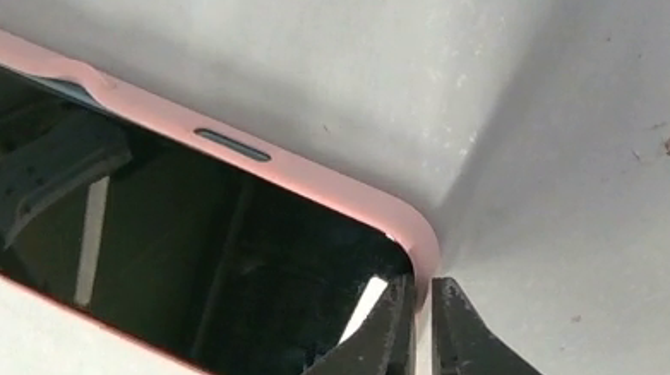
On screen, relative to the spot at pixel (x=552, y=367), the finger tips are higher.
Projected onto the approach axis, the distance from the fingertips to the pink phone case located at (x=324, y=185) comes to 0.020 m.
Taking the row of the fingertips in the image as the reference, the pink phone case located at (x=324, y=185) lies above it.
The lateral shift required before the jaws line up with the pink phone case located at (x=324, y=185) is 0.022 m left.
